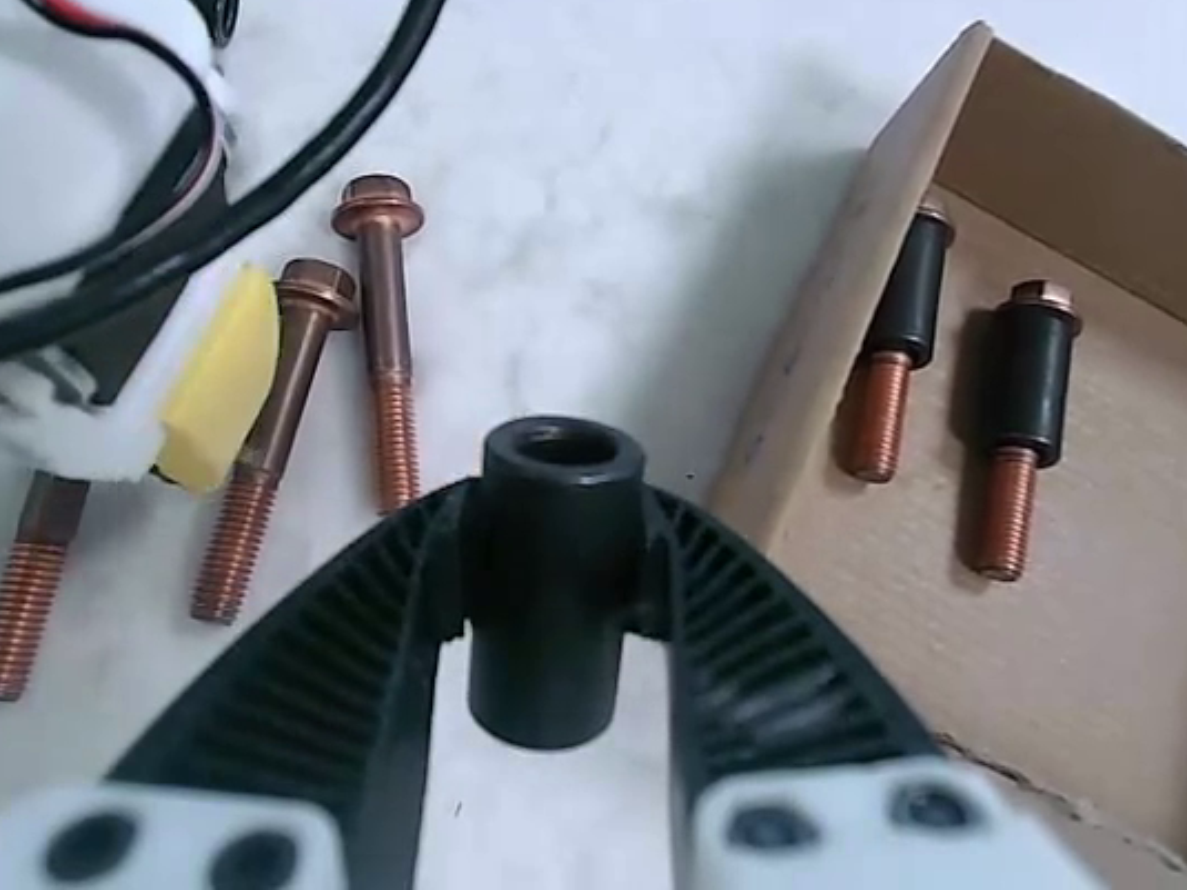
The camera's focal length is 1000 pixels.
From end to end, how long is the black sleeve (cm)? Digits only. Answer: 4.2
Before the grasp: does the black sleeve fit within a 1 cm grip aperture? Answer: No
What depth would a depth sensor at the camera report for the black sleeve (cm)? Digits only. Answer: 12.1
